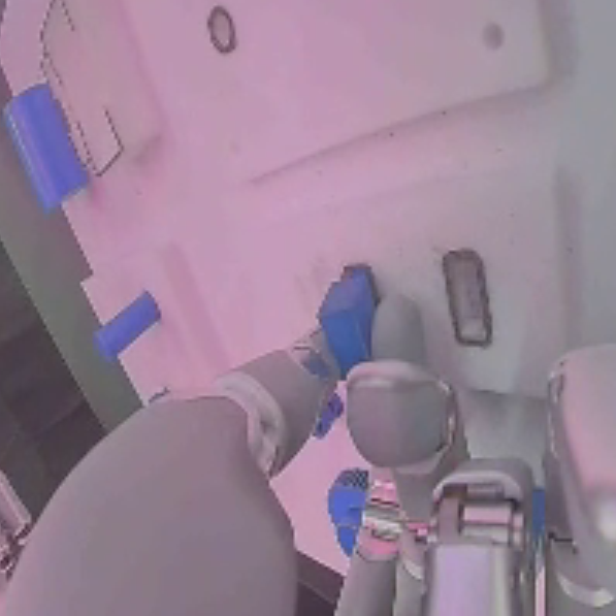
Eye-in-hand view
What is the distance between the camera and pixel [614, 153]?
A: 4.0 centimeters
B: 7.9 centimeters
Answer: B
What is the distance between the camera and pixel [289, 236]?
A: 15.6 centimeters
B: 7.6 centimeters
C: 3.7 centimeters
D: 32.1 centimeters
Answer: A
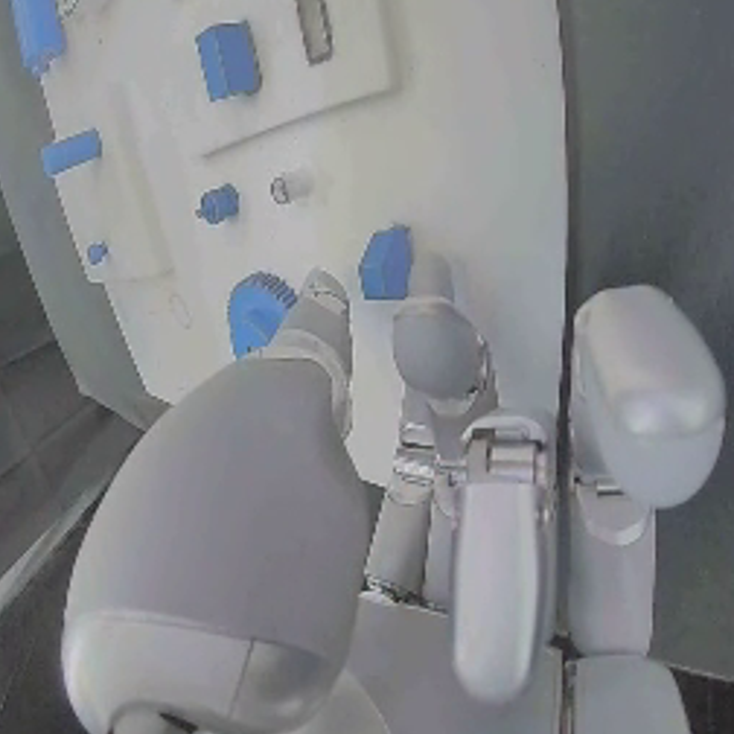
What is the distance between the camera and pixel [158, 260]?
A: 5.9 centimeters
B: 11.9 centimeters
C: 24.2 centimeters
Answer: C
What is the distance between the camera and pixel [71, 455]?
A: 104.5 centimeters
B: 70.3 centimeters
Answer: A
